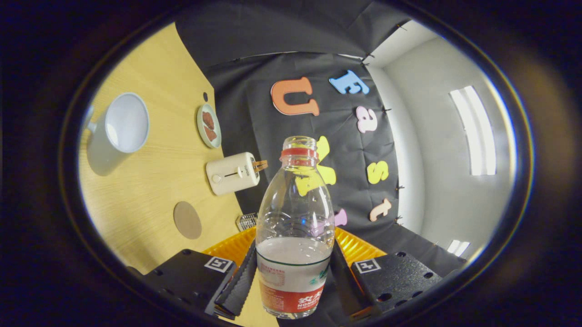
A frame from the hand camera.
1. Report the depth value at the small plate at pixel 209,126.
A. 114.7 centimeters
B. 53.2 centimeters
B
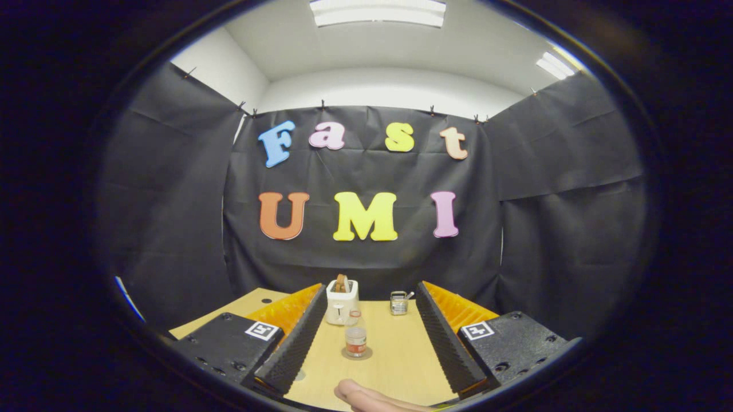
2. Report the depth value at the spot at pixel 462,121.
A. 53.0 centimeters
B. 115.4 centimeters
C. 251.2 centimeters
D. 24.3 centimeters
B
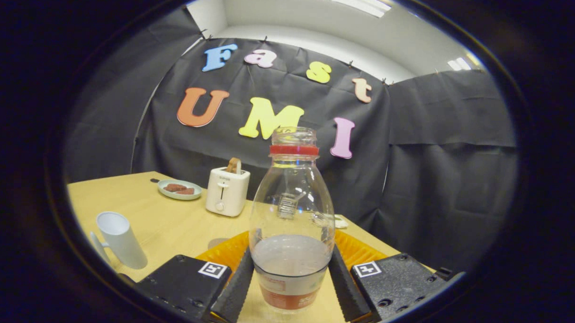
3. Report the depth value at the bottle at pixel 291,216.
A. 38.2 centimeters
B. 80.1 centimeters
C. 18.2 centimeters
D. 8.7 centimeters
D
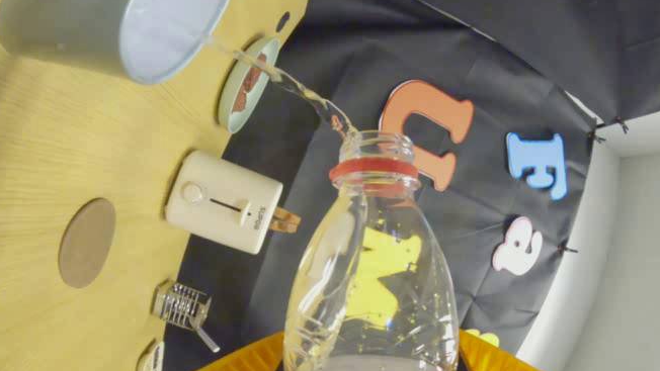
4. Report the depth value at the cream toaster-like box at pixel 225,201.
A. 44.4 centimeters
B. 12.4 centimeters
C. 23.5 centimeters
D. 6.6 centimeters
A
